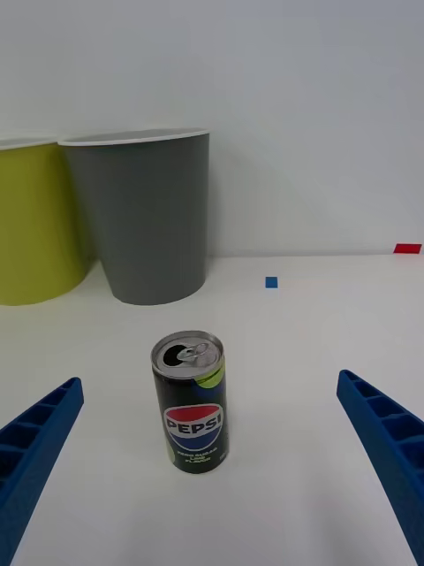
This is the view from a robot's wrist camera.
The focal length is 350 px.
**Need depth of the spot at pixel (351, 478) from the camera. Report lengths in cm. Format: JSON**
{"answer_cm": 26.1}

**What is the distance between the camera and the spot at pixel (49, 540)? Report lengths in cm. Format: JSON**
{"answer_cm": 23.5}

**More than 30 cm between the camera and the spot at pixel (67, 321)? Format: JSON**
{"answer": true}

**What is the distance between the camera and the spot at pixel (350, 47)? Report lengths in cm. Format: JSON**
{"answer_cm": 48.5}

